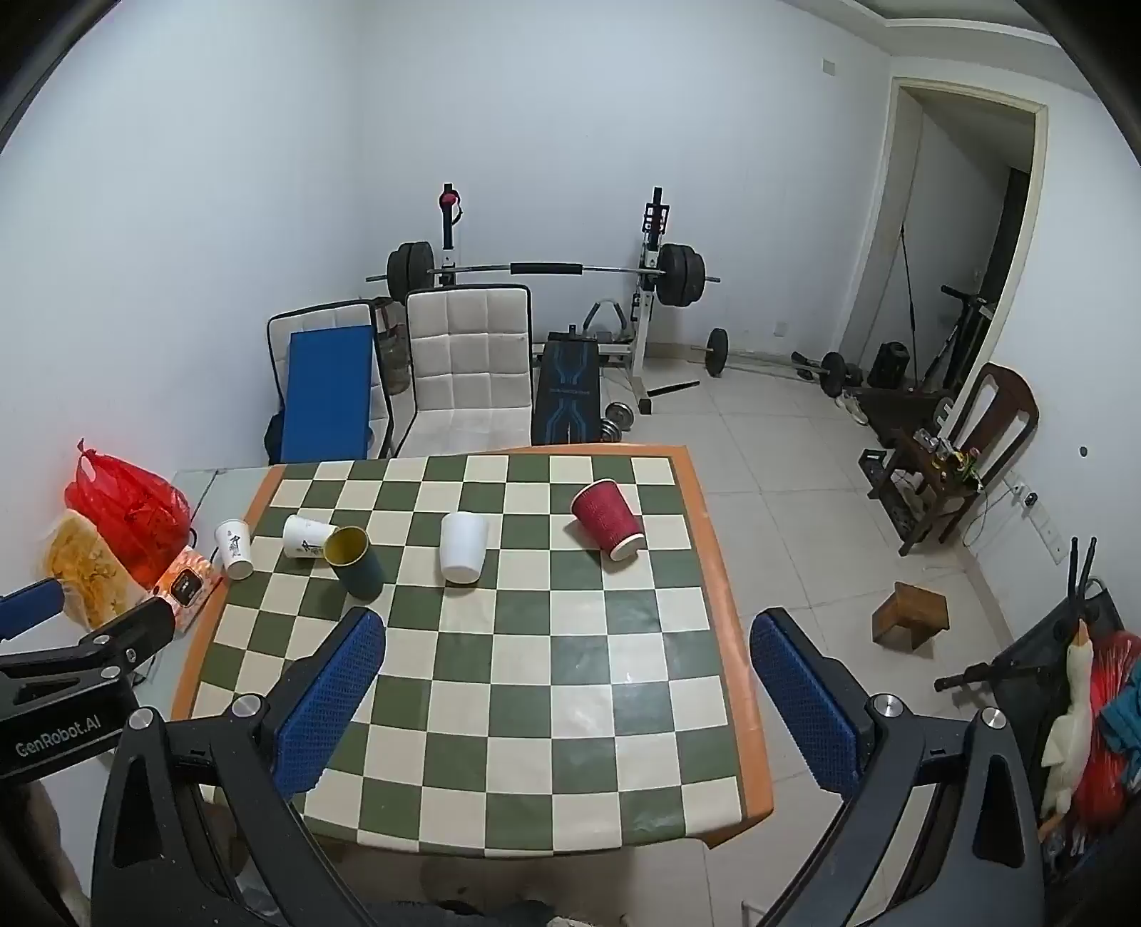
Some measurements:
The true width of the white cup @ x=461, y=529 is 6.6 centimeters.
From where the picture was taken, the dark green cup @ x=350, y=555 is about 58.4 centimeters away.
Comparing how far the wooden block and the white cup @ x=461, y=529 are from the camera, the farther is the wooden block.
